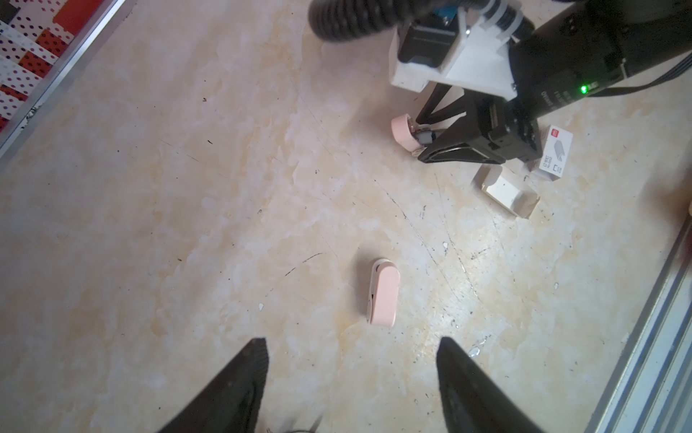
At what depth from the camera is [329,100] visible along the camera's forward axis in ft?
0.97

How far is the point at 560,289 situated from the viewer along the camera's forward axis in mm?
294

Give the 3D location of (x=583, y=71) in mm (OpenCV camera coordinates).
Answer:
(147, -84, 154)

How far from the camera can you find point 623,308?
0.30 metres

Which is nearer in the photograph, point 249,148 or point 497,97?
point 497,97

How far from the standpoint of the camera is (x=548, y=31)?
163 millimetres

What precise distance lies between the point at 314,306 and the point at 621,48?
1.000 ft

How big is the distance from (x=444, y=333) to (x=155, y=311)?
0.33 meters

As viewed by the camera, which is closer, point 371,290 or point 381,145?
point 371,290

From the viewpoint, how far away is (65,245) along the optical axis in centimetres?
26.8

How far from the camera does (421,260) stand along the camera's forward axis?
28.8 centimetres

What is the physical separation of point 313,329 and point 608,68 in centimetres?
31.4

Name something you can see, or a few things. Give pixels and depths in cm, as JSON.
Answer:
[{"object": "bench", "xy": [149, 224], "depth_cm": 27.4}]

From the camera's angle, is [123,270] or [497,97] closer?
[497,97]

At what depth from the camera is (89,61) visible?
0.930 ft

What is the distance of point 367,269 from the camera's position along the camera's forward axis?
284 mm

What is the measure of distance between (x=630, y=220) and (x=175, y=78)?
22.86 inches

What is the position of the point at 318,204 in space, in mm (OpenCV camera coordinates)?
(-38, -10, 286)
